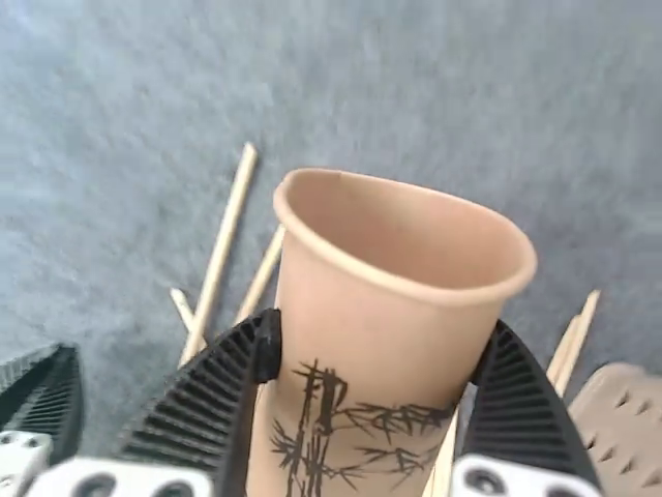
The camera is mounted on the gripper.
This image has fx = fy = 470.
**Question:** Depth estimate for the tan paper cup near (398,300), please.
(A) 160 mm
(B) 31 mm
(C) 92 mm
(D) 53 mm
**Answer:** C

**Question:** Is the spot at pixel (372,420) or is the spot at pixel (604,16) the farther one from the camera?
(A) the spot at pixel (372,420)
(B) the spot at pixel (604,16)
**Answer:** B

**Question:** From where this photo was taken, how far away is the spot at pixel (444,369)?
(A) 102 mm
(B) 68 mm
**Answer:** A

